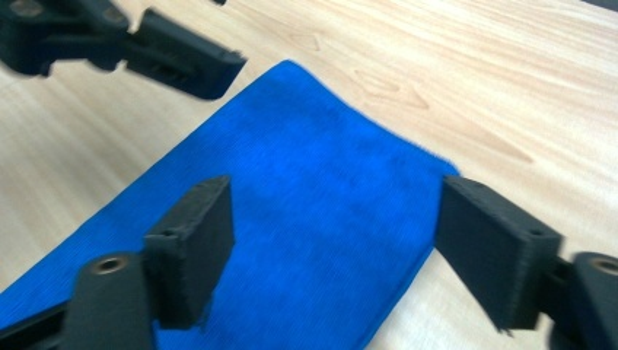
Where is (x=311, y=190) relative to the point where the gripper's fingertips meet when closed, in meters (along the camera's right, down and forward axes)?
(-0.007, 0.000, 0.077)

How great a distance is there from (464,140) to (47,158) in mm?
280

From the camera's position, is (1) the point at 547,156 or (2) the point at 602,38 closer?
(1) the point at 547,156

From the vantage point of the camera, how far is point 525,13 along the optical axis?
267 millimetres

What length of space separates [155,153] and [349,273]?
14.8cm

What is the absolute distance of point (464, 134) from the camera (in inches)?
8.13

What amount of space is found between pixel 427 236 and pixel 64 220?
0.213 metres

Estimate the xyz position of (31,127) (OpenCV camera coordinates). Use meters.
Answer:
(-0.202, -0.035, 0.229)

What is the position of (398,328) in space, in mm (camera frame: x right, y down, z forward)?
(44, 73, 151)

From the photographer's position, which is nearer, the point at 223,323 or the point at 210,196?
the point at 210,196

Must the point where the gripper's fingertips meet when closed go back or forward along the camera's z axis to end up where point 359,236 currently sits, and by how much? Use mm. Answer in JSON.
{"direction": "forward", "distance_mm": 61}

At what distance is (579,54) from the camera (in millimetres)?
239

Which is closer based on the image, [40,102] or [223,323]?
[223,323]

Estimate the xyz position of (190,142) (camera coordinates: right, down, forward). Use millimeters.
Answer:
(-76, -22, 204)

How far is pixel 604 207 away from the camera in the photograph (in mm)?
176

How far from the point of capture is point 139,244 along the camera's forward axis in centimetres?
17.3

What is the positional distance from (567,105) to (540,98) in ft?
0.057

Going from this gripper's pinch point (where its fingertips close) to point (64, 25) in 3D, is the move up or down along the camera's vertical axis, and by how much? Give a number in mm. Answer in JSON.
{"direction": "up", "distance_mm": 51}

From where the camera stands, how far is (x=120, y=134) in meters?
0.221

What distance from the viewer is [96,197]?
19.7 centimetres

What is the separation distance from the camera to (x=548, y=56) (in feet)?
0.787

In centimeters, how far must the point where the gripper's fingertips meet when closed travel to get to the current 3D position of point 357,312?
7.4

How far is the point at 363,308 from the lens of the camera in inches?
6.10

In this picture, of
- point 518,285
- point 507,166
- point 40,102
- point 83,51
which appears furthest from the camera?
point 40,102

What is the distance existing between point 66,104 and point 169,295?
24.7 centimetres

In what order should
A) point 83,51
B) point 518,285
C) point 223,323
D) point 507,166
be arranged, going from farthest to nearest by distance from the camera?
1. point 507,166
2. point 223,323
3. point 83,51
4. point 518,285
